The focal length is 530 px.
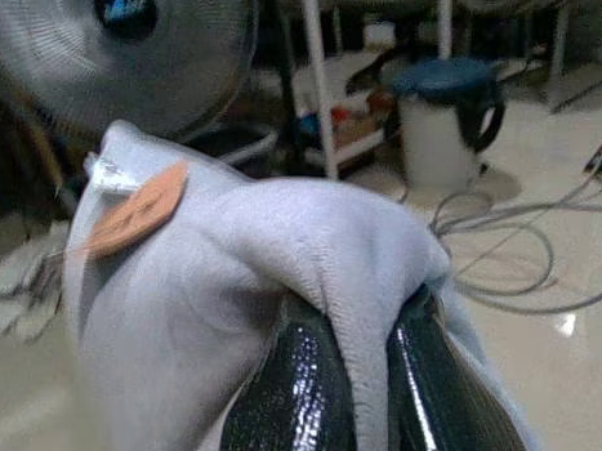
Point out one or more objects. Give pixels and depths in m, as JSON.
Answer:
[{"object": "pillow", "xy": [210, 293], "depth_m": 0.108}]

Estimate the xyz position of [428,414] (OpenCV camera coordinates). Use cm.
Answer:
(1.5, 2.2, 6.0)

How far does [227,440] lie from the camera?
6.3 cm

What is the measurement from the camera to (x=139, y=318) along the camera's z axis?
0.138 meters

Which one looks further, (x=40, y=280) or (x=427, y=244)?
(x=40, y=280)

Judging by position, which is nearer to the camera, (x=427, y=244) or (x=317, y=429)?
(x=317, y=429)

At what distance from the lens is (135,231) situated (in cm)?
16.7

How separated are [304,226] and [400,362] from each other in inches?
1.06

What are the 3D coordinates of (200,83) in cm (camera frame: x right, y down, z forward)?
(-17.2, -24.3, 91.7)

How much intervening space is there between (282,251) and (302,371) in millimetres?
23

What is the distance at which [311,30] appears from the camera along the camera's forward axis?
1.239 m

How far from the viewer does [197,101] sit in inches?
36.49

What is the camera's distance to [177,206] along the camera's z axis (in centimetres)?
15.7

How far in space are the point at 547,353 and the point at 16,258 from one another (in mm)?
1160

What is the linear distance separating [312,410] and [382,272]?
0.084ft

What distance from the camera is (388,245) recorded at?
85 mm

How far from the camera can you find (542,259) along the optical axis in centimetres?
106.4

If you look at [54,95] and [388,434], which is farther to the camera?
[54,95]
